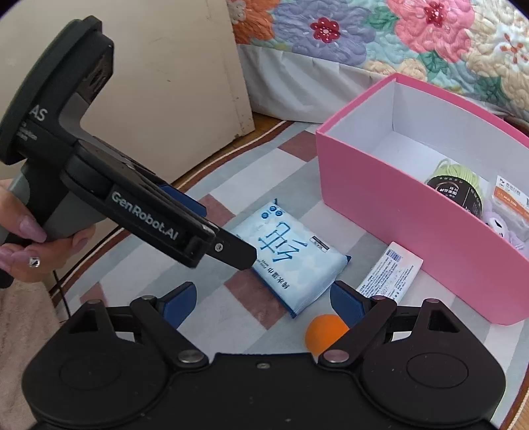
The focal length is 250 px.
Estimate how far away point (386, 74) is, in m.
0.300
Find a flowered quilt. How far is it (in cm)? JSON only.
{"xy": [380, 33], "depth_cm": 26.2}
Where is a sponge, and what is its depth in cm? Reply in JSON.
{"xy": [322, 332], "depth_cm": 18.4}
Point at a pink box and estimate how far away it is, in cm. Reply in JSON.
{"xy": [413, 232], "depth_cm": 20.1}
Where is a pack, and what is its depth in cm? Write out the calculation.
Location: (291, 261)
Edge pixels: (259, 276), (312, 232)
Span in pixels = sqrt((312 - 259)^2 + (276 - 232)^2) = 69 px
Physical span: about 7.2 cm
Distance from the camera = focal length * physical span / span in pixels = 250 * 7.2 / 69 = 26.1 cm
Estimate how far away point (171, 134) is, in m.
0.332
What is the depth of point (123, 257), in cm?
30.2
